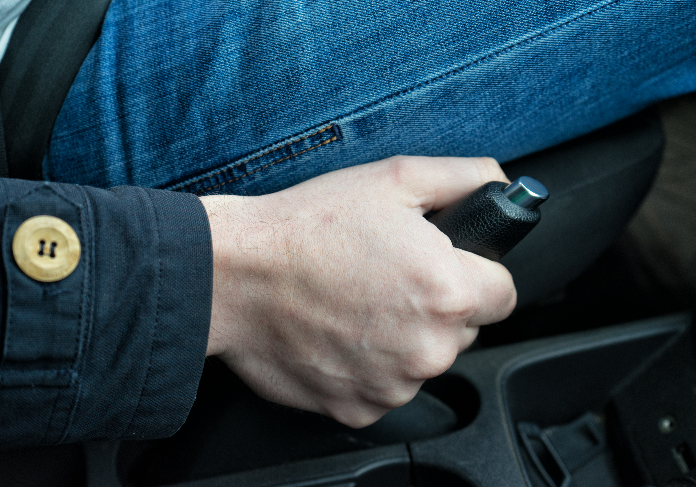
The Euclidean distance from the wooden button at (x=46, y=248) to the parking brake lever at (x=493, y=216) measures 160 millimeters.
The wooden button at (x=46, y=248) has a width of 23 millimeters.
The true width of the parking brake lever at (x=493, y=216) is 28 millimeters.
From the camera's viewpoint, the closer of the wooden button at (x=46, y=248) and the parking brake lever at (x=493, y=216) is the wooden button.
